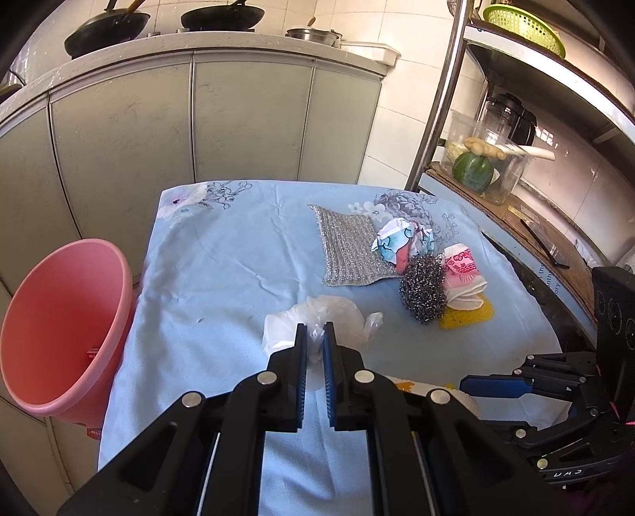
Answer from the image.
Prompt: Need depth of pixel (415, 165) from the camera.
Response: 0.502 m

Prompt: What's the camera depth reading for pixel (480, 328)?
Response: 0.230 m

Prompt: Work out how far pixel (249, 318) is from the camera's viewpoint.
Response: 0.198 m

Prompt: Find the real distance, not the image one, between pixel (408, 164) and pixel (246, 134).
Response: 0.669 m

